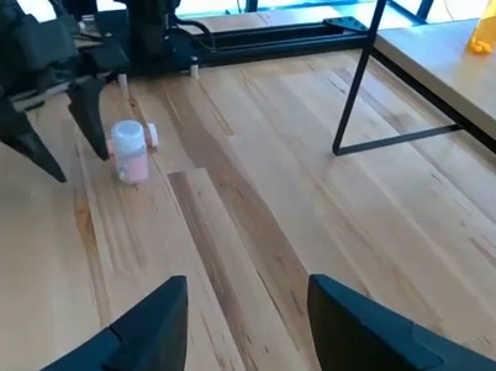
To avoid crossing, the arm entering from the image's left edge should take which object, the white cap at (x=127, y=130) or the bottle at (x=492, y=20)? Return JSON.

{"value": "the white cap"}

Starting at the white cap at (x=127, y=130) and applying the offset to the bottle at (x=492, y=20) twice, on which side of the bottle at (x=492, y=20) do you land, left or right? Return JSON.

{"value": "right"}

